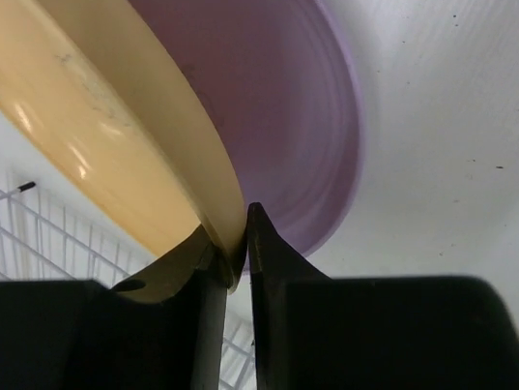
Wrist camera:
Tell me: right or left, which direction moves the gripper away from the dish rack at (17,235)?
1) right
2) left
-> 1
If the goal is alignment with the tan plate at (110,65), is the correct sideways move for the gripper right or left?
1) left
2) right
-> 1
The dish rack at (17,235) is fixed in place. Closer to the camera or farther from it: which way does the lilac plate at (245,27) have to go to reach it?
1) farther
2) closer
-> 1
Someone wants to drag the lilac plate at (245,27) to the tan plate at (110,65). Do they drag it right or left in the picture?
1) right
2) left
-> 2
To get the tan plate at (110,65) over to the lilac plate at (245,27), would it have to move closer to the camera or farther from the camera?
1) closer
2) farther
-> 2
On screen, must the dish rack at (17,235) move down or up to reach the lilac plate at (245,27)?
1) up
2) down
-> 1
